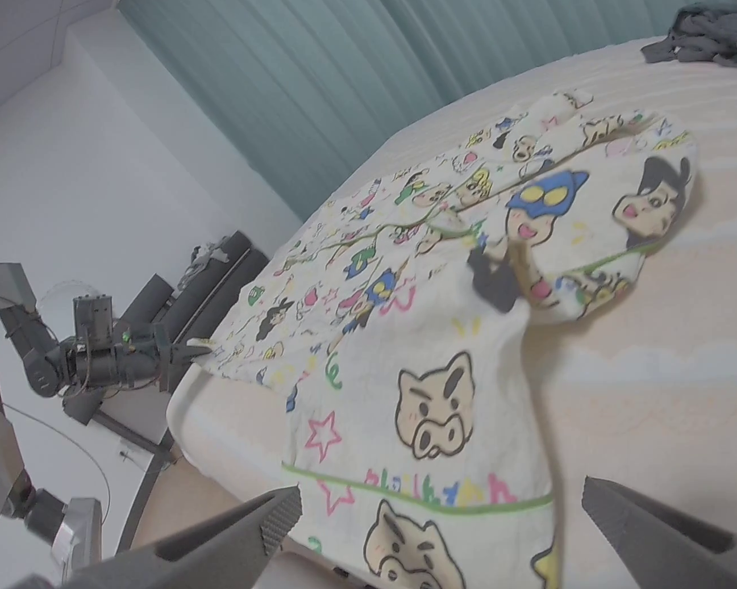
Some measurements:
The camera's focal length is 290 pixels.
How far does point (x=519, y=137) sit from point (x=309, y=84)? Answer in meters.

It comes to 1.902 meters.

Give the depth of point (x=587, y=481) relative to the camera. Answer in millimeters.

It's roughly 60 millimeters from the lens.

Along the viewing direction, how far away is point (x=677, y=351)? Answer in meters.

Roughly 0.068 meters from the viewpoint.

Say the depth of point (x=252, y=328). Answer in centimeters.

Roughly 39.3 centimeters.

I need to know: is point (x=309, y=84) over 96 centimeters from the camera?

Yes.

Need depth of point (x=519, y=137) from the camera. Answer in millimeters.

Maybe 264 millimeters.

